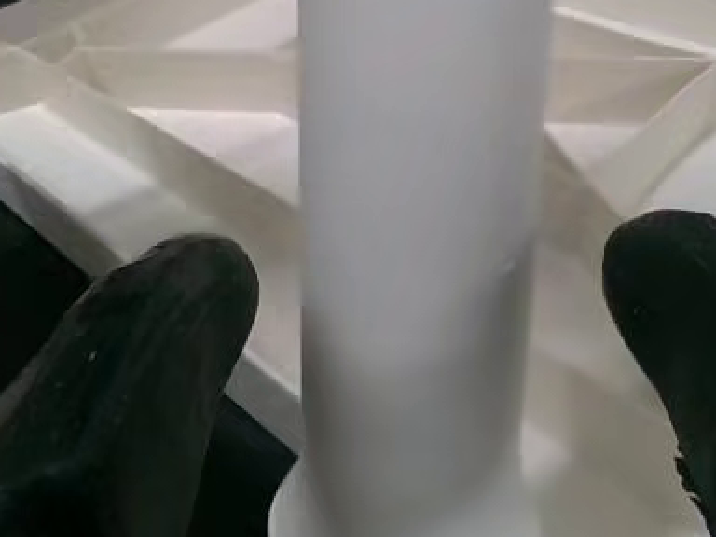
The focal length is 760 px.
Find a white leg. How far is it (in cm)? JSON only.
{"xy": [405, 530], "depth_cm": 9.5}
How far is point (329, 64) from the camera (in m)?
0.083
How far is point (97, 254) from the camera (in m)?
0.244
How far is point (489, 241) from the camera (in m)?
0.088
